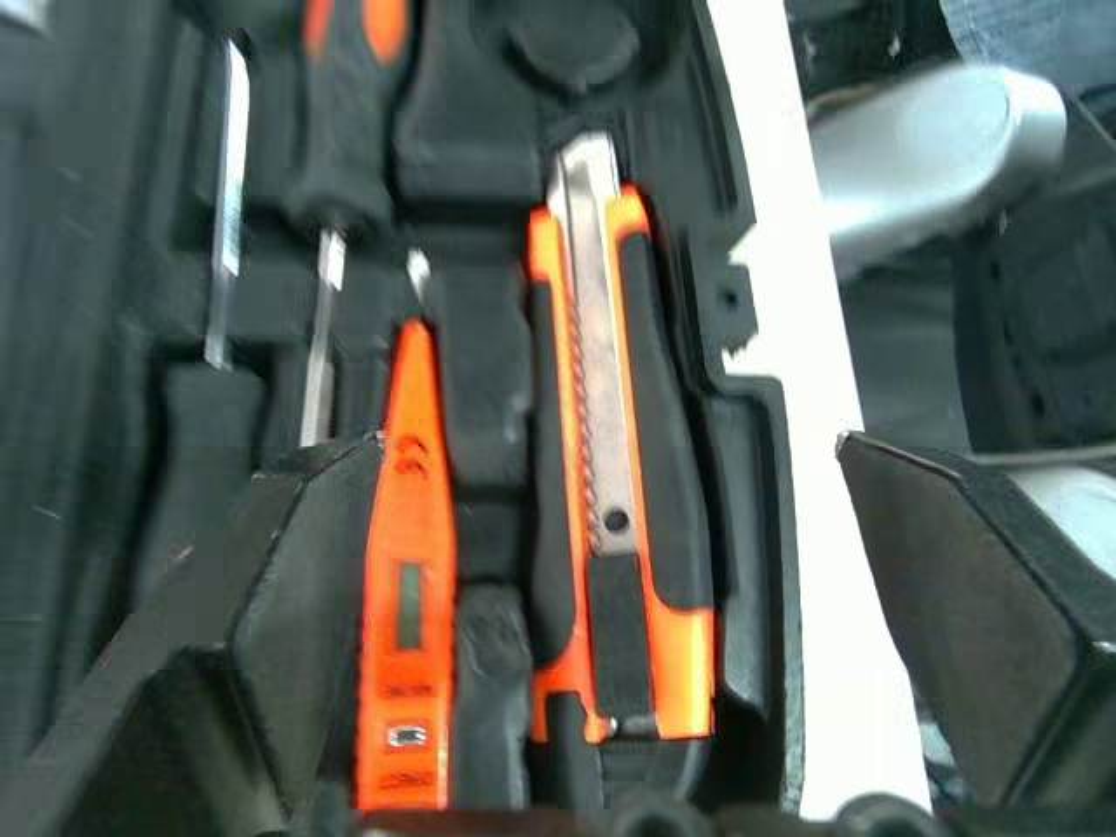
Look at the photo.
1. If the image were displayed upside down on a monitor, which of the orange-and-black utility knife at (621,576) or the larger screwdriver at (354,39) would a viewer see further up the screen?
the orange-and-black utility knife
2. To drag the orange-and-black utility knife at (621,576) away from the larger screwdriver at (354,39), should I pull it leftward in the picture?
no
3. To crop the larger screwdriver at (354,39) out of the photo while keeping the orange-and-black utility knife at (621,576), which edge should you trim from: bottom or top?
top
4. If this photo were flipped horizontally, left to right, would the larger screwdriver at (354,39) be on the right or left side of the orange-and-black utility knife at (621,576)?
right
